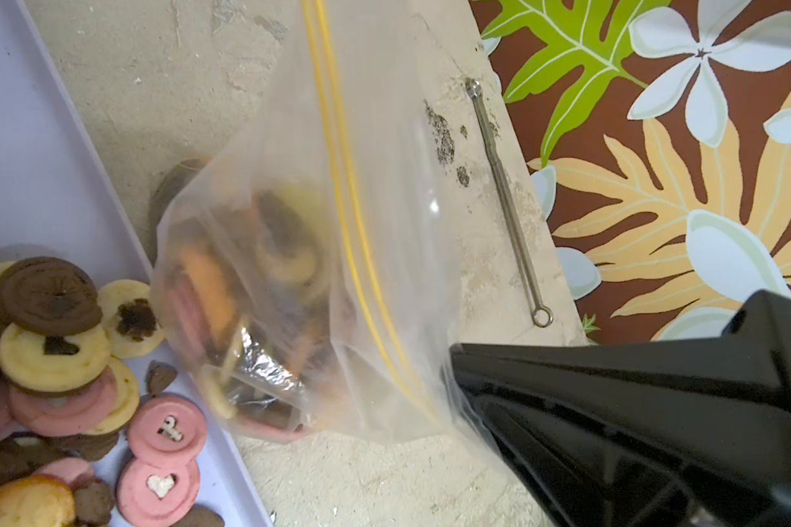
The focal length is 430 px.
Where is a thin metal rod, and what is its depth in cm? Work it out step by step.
Position in the image: (540, 313)
Edge pixels: (467, 80), (545, 327)
Apparent size = √((545 − 467)² + (327 − 80)²) = 259 px
True size ≈ 24.9 cm
Depth = focal length × true size / apparent size = 430 × 24.9 / 259 = 41.3 cm
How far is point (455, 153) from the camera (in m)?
0.399
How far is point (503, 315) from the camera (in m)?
0.399
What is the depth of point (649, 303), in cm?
52.0
